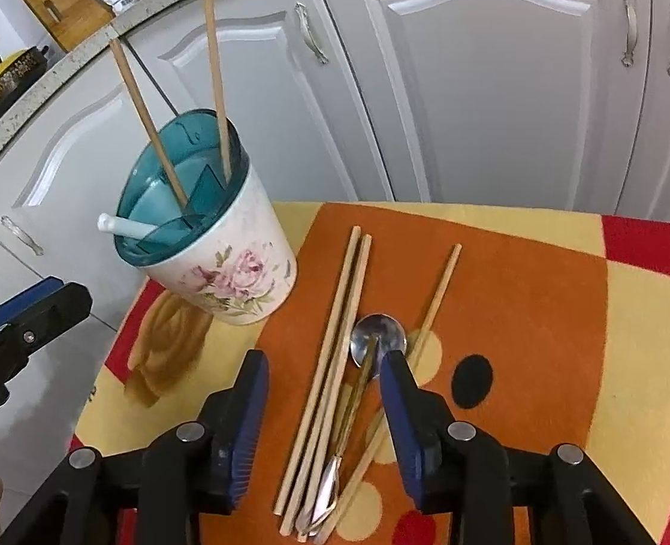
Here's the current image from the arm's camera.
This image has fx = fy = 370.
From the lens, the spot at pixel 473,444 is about 3 inches away.
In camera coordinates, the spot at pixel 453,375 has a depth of 9 inches.
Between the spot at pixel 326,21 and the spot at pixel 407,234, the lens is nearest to the spot at pixel 407,234.
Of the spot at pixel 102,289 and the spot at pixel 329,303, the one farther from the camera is the spot at pixel 102,289.
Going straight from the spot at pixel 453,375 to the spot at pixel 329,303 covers 4 inches.
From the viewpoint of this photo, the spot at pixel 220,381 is 11 inches away.
